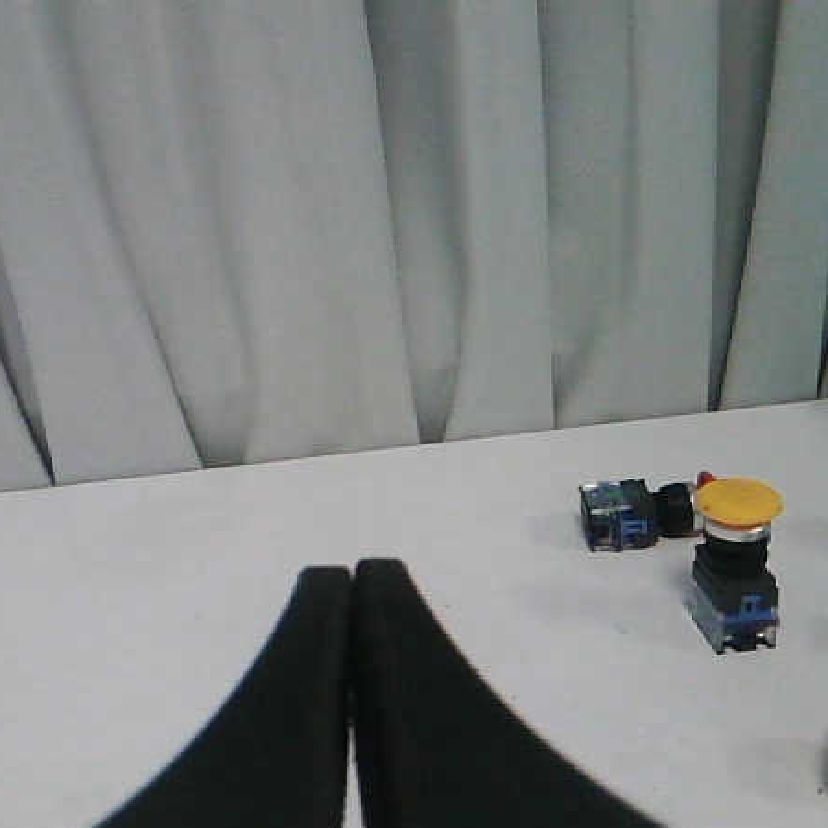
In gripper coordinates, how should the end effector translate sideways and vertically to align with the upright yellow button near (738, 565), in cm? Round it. 17 right and 14 down
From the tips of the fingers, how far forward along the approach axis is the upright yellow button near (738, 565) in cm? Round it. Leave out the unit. 26
